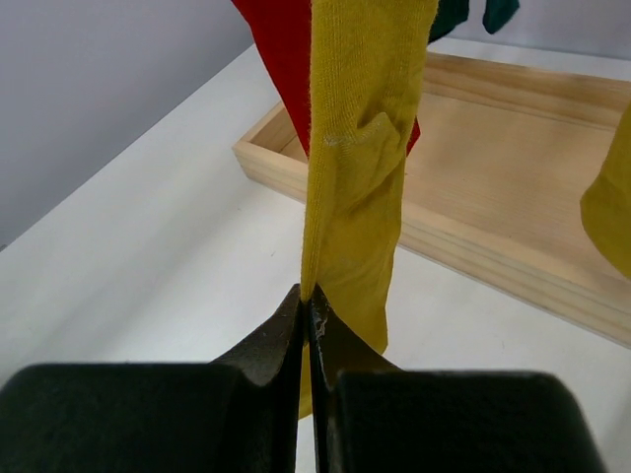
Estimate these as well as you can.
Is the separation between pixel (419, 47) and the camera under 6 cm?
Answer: no
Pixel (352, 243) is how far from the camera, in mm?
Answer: 141 mm
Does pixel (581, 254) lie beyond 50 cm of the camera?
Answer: no
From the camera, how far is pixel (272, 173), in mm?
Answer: 433 mm
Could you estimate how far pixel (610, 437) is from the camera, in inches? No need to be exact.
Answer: 10 in
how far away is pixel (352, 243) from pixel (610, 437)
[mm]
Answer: 244 mm
